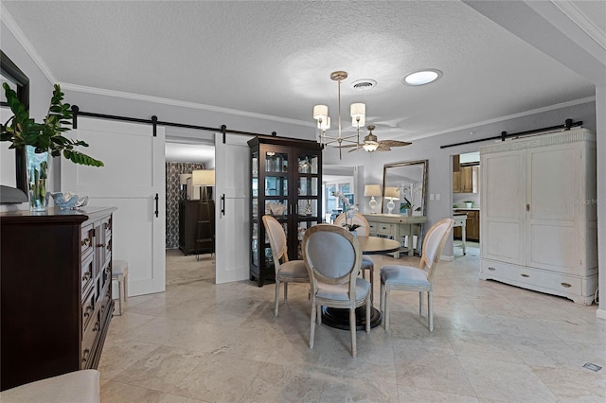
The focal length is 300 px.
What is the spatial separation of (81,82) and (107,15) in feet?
5.06

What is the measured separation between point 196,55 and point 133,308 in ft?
8.50

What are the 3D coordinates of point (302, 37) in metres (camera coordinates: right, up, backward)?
(0.00, 1.24, -2.27)

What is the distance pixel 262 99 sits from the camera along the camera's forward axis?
3752 millimetres

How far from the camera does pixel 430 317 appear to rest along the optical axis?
2.56 m

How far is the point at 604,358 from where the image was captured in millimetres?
2162

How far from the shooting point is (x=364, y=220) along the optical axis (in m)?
3.76

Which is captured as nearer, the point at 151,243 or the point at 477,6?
the point at 477,6

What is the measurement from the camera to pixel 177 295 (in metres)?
3.59

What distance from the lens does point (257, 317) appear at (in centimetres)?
293

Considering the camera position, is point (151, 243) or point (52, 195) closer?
point (52, 195)

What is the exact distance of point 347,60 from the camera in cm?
264

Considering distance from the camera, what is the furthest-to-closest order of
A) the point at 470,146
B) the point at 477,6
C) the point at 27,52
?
the point at 470,146
the point at 27,52
the point at 477,6

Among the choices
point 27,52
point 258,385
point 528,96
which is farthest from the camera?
point 528,96

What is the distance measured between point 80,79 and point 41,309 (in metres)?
2.71

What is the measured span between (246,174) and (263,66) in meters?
1.77

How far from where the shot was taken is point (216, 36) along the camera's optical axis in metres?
2.28

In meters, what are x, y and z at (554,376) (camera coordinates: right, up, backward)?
(1.62, -1.13, -1.94)

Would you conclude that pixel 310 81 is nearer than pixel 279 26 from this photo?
No

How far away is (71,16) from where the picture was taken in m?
2.04

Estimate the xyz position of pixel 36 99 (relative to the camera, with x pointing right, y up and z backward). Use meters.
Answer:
(-2.26, 0.86, -2.56)

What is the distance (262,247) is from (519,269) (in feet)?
10.7

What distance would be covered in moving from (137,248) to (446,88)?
4007 mm
